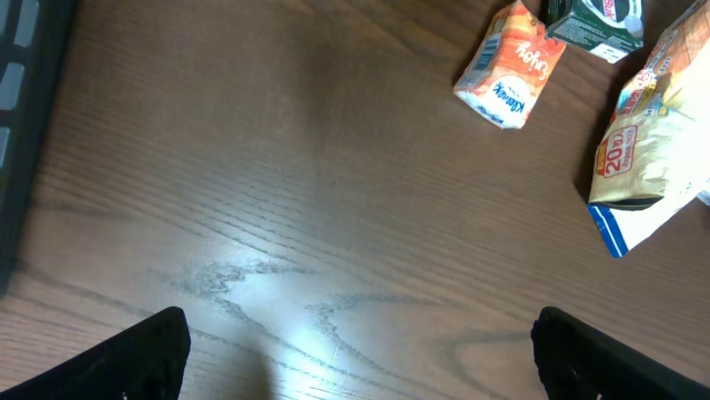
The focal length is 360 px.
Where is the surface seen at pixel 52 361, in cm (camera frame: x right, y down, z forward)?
(-23.5, 12.3, 27.4)

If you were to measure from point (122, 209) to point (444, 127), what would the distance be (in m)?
0.249

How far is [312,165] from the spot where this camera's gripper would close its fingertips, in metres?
0.191

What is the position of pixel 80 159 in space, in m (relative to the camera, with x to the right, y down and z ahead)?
(-0.197, -0.029, 0.253)

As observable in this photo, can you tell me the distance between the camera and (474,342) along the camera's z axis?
1.029 feet

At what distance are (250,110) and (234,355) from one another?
19.4cm

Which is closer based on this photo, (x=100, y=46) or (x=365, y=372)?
(x=100, y=46)

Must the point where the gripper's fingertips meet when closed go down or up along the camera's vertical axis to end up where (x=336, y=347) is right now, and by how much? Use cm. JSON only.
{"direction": "down", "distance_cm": 8.8}

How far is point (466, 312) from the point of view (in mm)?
308

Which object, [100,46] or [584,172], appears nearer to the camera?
[100,46]

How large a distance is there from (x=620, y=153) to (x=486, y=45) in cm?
12.4

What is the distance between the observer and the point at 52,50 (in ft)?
0.761

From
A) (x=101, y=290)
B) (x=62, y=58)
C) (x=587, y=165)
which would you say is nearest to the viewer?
(x=62, y=58)

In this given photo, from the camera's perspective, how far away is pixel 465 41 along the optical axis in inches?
10.72

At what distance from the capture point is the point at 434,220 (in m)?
0.292

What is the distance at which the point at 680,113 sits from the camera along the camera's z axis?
243mm

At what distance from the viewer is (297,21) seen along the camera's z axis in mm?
257

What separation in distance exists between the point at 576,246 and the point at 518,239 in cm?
5.5

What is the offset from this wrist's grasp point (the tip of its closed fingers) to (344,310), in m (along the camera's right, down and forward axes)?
(-0.010, 0.056, 0.200)

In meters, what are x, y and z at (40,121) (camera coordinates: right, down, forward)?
(-0.215, -0.054, 0.241)

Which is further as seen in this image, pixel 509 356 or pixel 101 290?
pixel 509 356

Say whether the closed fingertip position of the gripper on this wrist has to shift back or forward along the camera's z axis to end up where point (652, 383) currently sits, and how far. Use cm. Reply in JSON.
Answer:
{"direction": "back", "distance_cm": 3.7}

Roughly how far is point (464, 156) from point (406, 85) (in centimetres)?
7.2

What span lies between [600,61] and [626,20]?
0.165 feet

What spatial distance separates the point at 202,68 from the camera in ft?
0.832

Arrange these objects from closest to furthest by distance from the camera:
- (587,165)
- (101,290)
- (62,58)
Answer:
(62,58), (101,290), (587,165)

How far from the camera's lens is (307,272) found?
0.939ft
